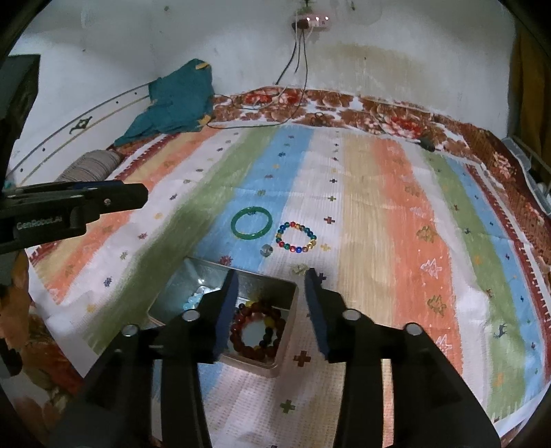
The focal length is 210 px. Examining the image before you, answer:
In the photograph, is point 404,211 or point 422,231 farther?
point 404,211

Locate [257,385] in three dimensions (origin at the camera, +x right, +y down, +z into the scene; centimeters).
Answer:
(-1.9, 17.0, 17.7)

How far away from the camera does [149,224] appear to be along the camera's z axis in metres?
0.372

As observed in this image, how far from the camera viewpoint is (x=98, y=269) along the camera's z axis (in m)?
0.286

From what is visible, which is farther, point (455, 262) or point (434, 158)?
point (434, 158)

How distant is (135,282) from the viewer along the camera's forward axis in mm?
272

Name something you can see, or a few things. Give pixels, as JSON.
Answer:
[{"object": "red bead bracelet", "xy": [257, 329]}, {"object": "pale blue bead bracelet", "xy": [193, 300]}, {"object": "green bangle", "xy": [251, 227]}, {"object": "multicoloured bead bracelet", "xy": [295, 237]}, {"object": "shiny metal tin", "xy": [287, 327]}]

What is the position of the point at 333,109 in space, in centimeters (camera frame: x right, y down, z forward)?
(24.8, -49.1, 77.8)

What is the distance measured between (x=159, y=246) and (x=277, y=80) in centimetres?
95.2

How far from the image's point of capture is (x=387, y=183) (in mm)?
429

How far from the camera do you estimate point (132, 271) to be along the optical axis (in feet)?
0.943

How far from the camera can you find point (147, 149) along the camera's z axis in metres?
0.669

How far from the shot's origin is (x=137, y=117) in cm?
75.9

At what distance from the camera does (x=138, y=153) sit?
65.3cm

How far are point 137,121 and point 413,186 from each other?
1.092 meters

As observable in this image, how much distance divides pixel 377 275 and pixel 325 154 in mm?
368

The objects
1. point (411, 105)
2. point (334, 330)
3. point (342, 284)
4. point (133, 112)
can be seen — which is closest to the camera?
point (334, 330)

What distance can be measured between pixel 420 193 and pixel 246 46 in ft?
3.306
